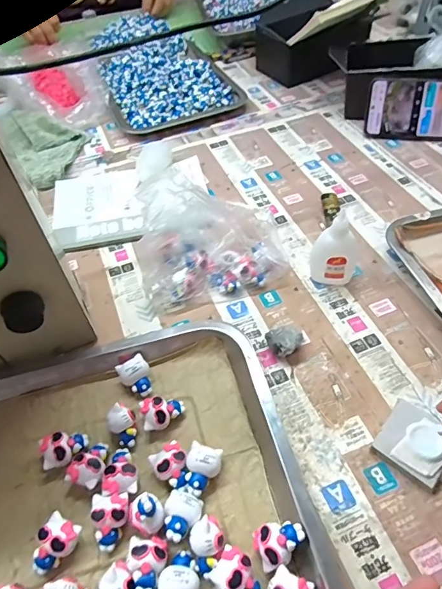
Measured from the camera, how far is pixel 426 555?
0.932ft

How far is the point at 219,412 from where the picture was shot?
354mm

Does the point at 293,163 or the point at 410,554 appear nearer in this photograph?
the point at 410,554

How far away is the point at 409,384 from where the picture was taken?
1.200ft

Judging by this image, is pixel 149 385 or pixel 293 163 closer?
pixel 149 385

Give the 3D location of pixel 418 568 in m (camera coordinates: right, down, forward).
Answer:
(0.131, 0.182, 0.278)

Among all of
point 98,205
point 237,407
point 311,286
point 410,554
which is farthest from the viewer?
point 98,205

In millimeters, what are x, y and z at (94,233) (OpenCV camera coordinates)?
(-151, -73, 501)

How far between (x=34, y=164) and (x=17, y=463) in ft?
1.344

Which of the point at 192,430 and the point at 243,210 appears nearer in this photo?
the point at 192,430

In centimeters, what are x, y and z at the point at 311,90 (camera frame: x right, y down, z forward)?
(15.2, -34.2, 70.2)

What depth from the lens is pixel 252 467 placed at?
1.055ft

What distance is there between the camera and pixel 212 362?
1.253ft

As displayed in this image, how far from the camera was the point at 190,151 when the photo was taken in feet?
1.990

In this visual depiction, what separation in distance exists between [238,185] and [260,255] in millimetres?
160

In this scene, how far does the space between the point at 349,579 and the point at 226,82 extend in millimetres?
692

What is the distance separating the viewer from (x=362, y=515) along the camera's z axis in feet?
0.982

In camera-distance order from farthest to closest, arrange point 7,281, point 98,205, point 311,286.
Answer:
point 98,205 > point 311,286 > point 7,281

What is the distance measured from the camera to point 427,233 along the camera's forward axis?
1.517 feet

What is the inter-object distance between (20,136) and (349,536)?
64.3 centimetres

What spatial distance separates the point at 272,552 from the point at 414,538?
10.3cm

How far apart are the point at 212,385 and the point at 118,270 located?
0.597ft

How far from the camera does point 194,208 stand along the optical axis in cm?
41.9
